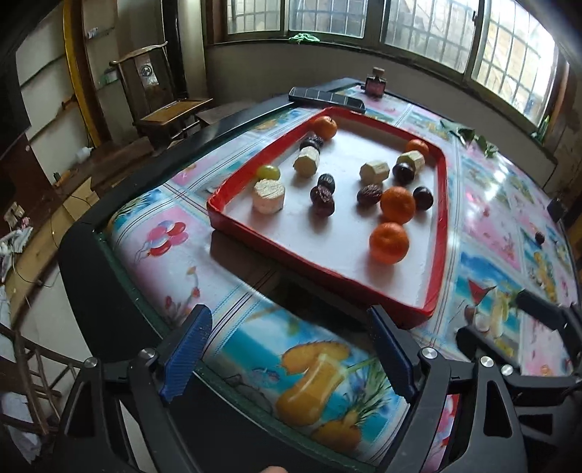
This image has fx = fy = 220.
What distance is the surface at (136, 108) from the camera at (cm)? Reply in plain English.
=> The depth of the surface at (136, 108) is 106.1 cm.
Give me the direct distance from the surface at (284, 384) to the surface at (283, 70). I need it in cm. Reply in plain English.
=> The real-world distance between the surface at (284, 384) and the surface at (283, 70) is approximately 167.0 cm.
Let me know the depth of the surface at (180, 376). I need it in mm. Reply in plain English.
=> From the lens, the surface at (180, 376) is about 69 mm away.
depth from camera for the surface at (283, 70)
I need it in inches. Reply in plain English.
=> The surface at (283, 70) lies at roughly 46.7 in from the camera.
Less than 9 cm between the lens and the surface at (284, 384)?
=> nope
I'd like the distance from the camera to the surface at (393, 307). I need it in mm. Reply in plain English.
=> From the lens, the surface at (393, 307) is about 137 mm away.
